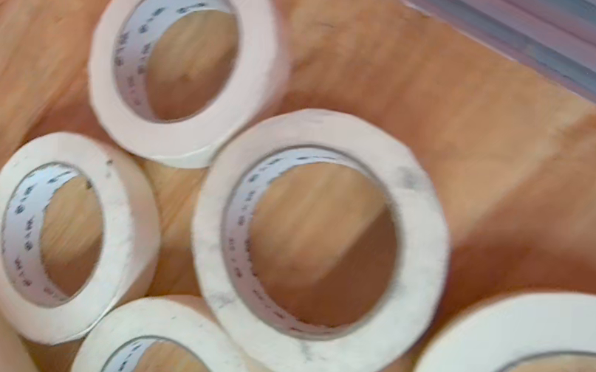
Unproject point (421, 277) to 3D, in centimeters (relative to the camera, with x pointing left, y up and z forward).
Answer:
(-4.6, -3.4, 23.4)

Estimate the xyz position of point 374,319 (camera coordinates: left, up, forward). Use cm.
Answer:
(-2.8, -5.1, 23.4)

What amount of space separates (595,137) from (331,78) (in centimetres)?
11.3

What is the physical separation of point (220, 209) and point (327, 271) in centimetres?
6.3

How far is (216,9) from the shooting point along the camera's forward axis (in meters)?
0.308

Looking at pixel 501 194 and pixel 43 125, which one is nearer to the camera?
pixel 501 194

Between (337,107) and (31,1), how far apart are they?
25.4 centimetres

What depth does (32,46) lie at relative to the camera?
340 mm

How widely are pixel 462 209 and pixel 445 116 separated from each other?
0.042m

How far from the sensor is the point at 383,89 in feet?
0.921

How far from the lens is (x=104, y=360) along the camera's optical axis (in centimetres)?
25.7

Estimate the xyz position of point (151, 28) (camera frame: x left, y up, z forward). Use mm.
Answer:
(93, 96, 305)

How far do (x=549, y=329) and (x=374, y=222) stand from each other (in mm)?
78

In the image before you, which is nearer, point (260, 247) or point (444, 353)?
point (444, 353)

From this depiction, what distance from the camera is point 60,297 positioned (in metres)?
0.297

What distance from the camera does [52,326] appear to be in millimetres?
268

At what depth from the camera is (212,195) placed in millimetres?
258

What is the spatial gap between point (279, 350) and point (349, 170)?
93 millimetres

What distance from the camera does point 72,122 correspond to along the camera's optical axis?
12.65 inches

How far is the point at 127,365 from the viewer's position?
0.920ft
